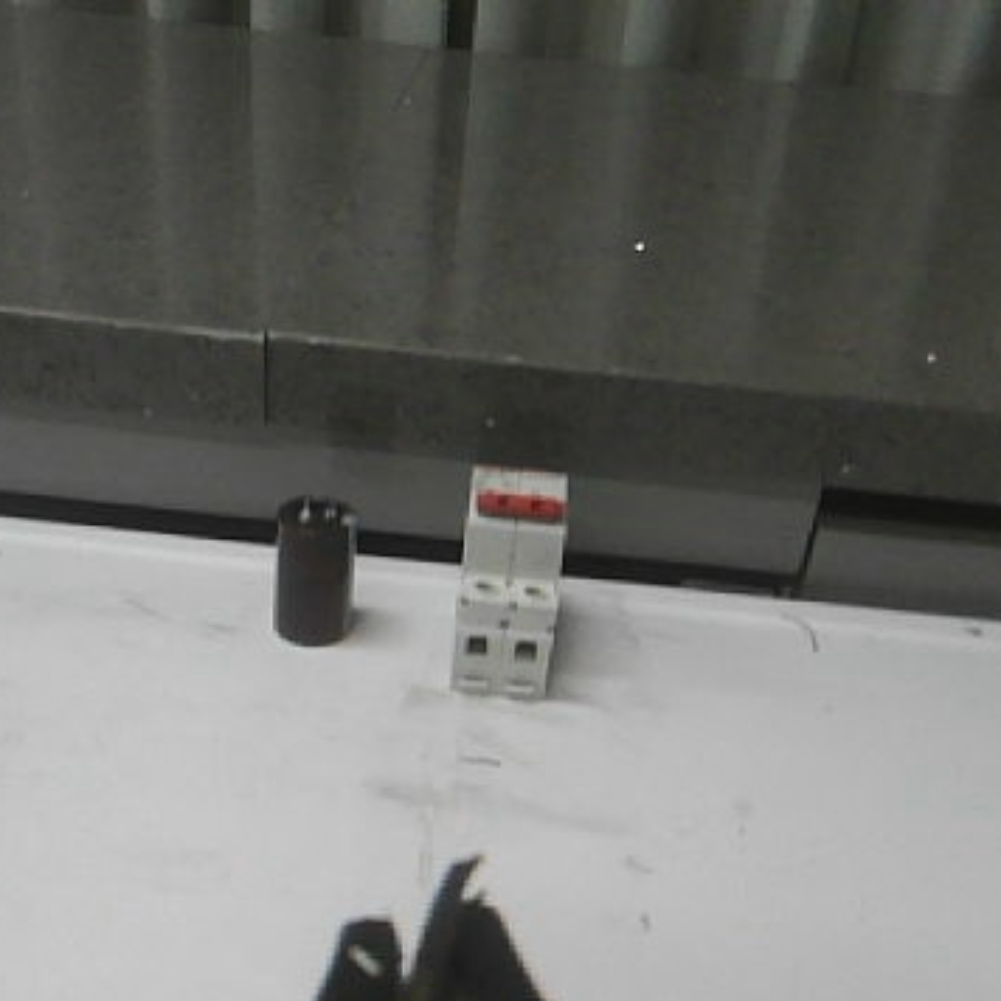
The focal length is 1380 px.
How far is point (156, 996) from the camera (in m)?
0.381
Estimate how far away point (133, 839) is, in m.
0.433
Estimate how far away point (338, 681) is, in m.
0.511
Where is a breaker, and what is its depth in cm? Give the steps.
Pixel: (510, 583)
Opposite edges: (499, 696), (522, 470)
Apparent size = √((522 - 499)² + (696 - 470)²) = 227 px
Actual size ≈ 8.4 cm
Distance = focal length · actual size / apparent size = 1380 · 8.4 / 227 = 51.1 cm
